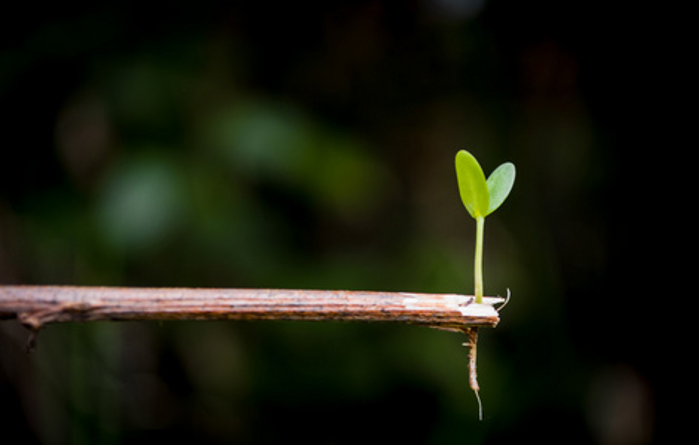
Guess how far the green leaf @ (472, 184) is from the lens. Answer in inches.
Around 8.5in
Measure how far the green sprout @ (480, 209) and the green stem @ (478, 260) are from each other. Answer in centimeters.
Around 1.2cm
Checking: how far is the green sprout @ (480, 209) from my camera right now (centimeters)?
Around 22.2cm
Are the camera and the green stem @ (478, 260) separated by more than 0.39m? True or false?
False
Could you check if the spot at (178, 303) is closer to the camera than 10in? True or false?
True
